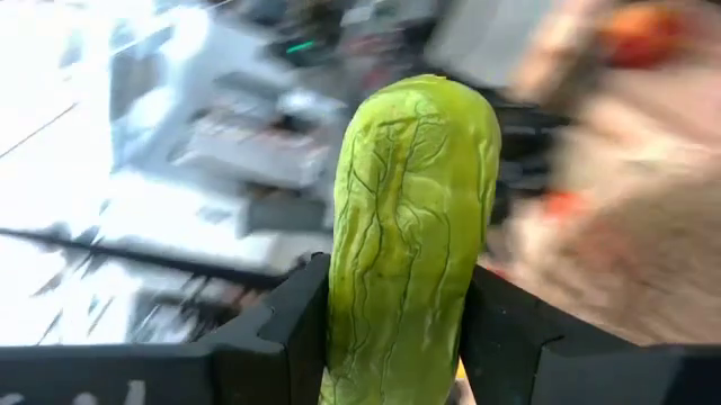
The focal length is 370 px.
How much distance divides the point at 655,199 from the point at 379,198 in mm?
405

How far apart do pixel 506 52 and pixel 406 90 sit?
719 millimetres

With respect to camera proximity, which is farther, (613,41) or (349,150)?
(613,41)

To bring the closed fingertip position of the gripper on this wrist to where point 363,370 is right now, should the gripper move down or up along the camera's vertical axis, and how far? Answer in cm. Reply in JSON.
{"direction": "down", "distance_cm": 2.1}

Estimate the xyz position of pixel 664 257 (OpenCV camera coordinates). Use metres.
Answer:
(0.315, 0.053, 0.364)

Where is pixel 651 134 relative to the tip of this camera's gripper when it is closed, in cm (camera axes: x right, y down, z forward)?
(33.2, -10.1, 30.4)

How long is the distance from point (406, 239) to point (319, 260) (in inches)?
1.16

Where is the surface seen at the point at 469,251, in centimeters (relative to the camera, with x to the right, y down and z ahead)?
(2.5, 1.0, 8.0)

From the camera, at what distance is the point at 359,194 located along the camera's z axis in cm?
7.9

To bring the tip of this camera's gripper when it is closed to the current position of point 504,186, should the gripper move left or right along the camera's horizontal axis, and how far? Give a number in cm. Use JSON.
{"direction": "right", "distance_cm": 15.8}

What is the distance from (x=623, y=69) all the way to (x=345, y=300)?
0.555 m

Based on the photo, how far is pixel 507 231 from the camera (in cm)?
36.3

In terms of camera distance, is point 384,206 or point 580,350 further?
point 384,206

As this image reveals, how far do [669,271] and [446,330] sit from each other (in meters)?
0.403

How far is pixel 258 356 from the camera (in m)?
0.049

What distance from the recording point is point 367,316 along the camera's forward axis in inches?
3.25

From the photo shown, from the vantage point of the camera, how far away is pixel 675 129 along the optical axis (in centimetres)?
39.2

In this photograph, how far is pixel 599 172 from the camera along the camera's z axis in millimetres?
456

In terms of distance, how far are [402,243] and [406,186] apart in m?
0.012

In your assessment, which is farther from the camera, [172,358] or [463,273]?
[463,273]

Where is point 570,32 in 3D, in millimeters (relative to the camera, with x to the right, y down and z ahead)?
(334, -271, 555)

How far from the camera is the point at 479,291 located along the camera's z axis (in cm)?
8.1

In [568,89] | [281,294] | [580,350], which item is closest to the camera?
[580,350]

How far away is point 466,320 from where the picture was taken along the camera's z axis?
0.289 ft

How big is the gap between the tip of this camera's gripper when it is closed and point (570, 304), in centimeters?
36.5

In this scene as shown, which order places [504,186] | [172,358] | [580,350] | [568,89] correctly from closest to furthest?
[172,358] → [580,350] → [504,186] → [568,89]

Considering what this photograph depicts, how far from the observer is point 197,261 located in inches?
21.95
